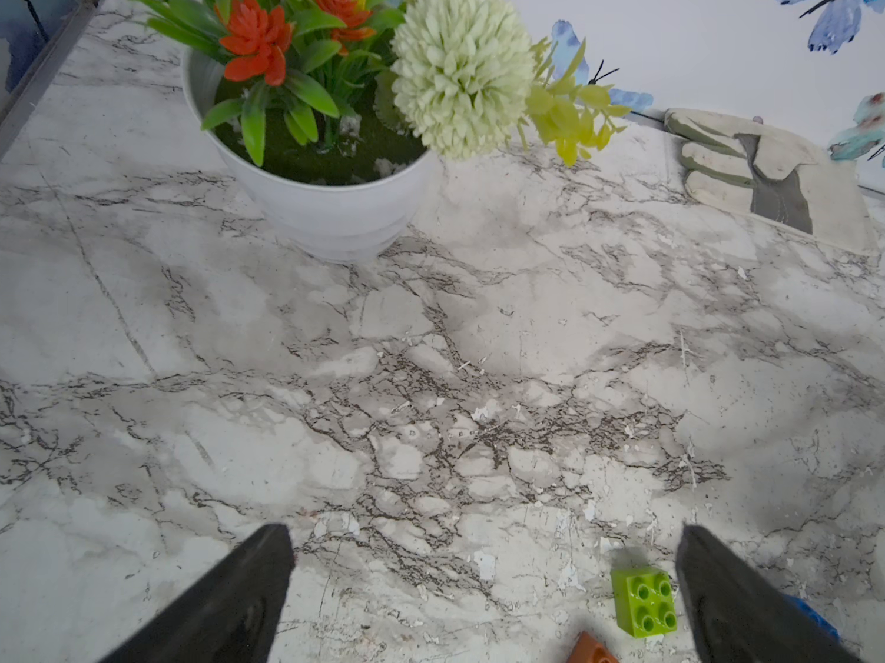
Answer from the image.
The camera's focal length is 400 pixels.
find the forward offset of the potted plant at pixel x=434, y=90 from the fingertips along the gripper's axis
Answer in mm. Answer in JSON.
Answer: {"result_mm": 125}
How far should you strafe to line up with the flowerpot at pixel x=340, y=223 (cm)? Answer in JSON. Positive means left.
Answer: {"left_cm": 7.3}
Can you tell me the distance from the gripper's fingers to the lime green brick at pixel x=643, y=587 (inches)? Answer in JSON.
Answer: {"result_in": 8.8}
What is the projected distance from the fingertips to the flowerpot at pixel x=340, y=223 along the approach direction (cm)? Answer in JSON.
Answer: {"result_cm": 14.8}
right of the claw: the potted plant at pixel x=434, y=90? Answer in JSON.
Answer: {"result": false}
